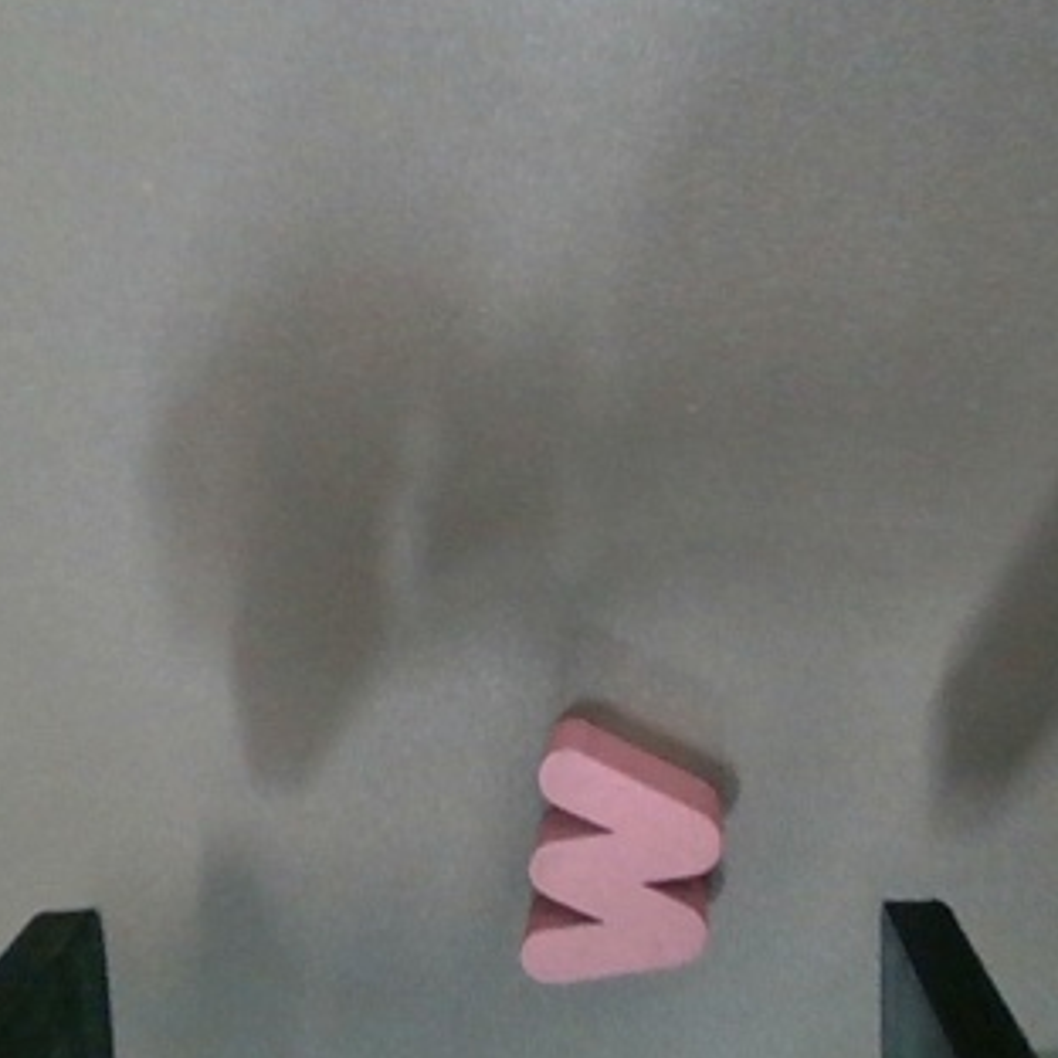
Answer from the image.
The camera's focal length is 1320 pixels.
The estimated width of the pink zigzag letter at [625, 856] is twenty-two millimetres.
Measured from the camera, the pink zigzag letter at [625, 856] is one hundred sixty-seven millimetres away.
